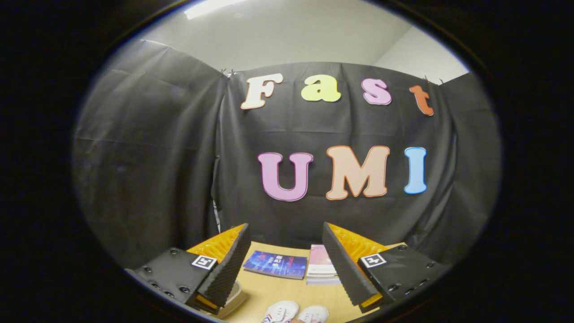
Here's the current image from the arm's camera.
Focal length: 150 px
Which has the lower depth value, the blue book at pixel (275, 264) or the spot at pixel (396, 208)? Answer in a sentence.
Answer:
Of the blue book at pixel (275, 264) and the spot at pixel (396, 208), the lower depth value goes to the blue book at pixel (275, 264).
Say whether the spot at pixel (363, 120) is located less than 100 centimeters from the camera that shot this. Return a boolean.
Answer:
True
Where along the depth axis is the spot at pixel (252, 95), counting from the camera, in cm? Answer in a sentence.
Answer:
The camera sees the spot at pixel (252, 95) at a depth of 92.9 centimeters.
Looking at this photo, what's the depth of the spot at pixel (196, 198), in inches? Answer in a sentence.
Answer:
The distance from the camera to the spot at pixel (196, 198) is 30.6 inches.
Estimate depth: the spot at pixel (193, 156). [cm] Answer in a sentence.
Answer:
The z-distance from the camera to the spot at pixel (193, 156) is 77.6 centimeters.
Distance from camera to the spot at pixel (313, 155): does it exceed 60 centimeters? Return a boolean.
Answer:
True
